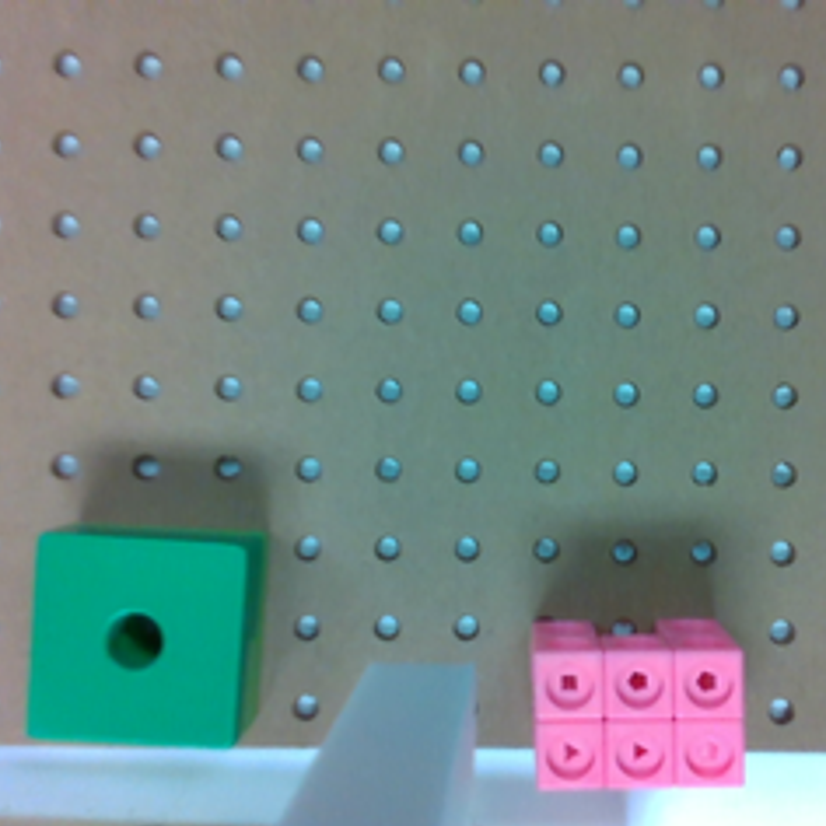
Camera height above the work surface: 13.4 inches
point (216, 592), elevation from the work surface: 1.2 inches
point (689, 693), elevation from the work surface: 1.6 inches
